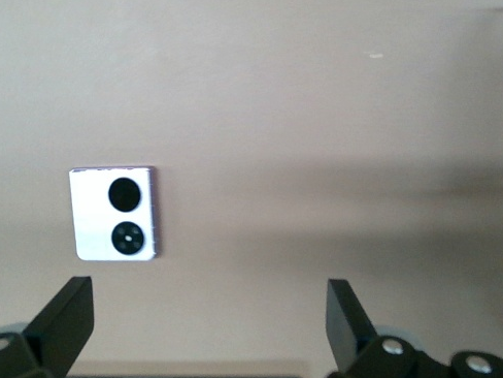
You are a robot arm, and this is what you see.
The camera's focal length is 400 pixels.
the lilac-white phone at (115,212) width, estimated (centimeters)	7.8
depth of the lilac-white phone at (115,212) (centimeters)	36.5
